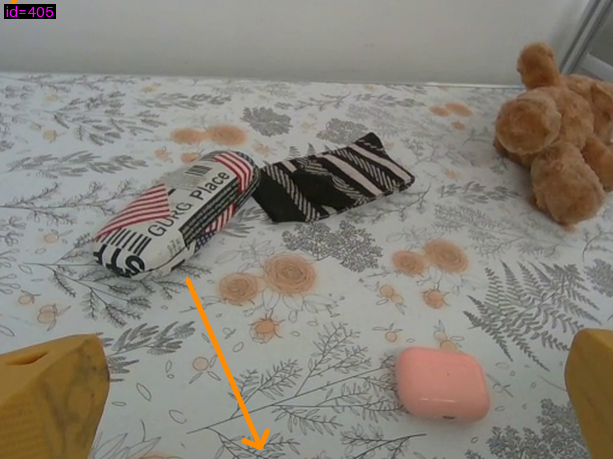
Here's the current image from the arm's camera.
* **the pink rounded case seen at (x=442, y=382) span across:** 6.0 cm
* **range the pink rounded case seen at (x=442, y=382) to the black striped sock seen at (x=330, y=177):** 21.6 cm
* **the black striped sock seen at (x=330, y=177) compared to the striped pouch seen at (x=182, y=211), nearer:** the striped pouch
